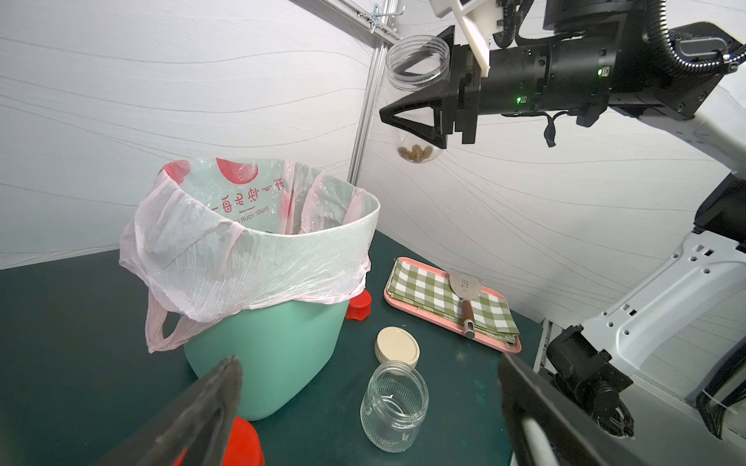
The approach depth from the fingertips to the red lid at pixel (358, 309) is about 31.9 cm.
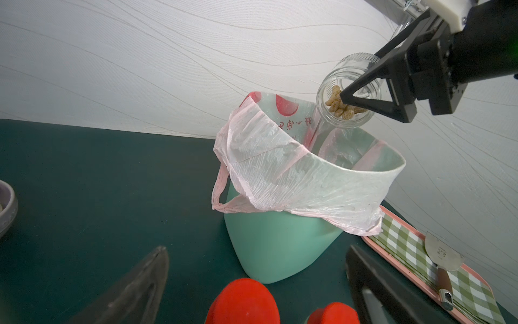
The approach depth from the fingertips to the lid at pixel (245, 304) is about 3.2 cm.
